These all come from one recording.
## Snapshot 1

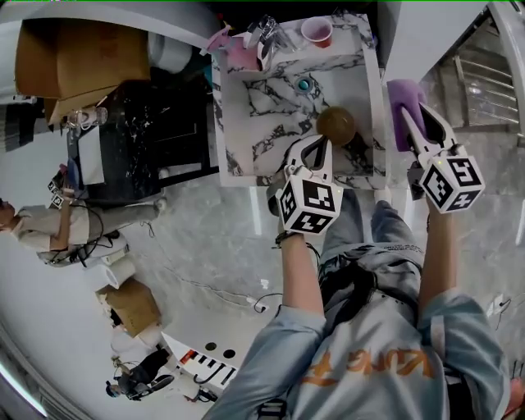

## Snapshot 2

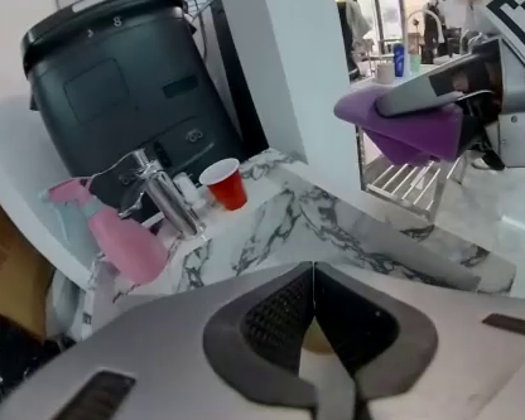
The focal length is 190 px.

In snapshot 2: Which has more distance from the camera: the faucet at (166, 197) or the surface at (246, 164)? The surface at (246, 164) is farther.
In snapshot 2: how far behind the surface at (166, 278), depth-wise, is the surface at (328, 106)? The surface at (328, 106) is farther by 9.0 centimetres.
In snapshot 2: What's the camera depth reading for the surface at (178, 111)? Depth: 52.8 centimetres.
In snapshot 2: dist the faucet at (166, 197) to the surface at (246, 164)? roughly 17.3 centimetres
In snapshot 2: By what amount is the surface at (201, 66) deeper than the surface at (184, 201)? Roughly 21.1 centimetres farther from the camera.
